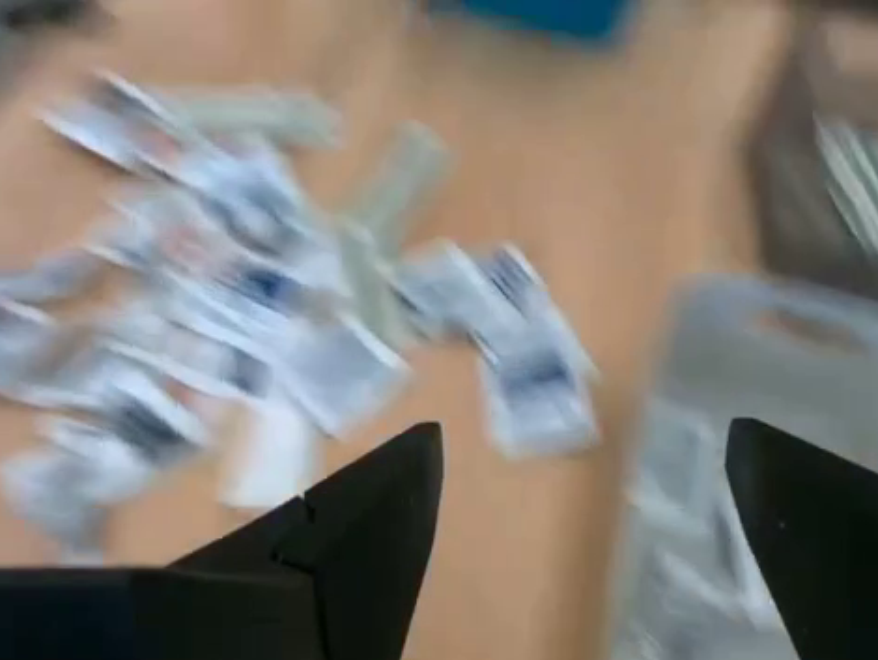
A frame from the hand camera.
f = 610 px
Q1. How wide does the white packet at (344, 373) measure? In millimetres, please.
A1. The white packet at (344, 373): about 56 millimetres.

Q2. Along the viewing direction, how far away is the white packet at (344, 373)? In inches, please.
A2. Maybe 11.8 inches.

